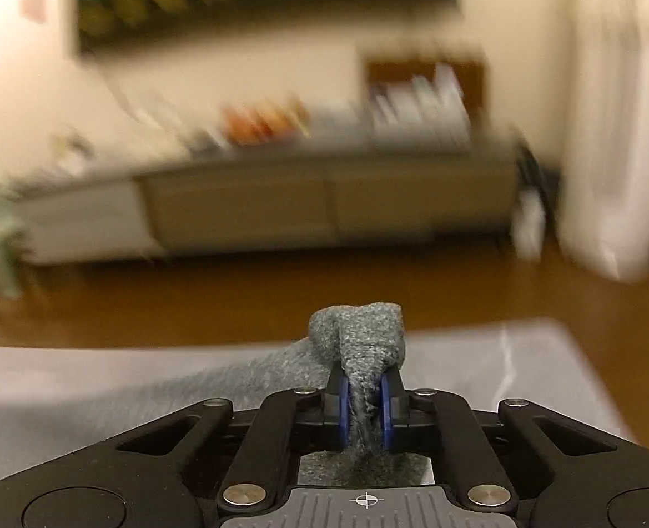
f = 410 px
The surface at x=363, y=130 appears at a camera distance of fifty-one inches.
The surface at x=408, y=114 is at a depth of forty-four inches.
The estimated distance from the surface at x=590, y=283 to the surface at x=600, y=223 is eight inches.
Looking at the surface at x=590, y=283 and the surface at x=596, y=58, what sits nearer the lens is the surface at x=596, y=58.
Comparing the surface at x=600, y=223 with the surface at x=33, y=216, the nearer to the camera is the surface at x=600, y=223.
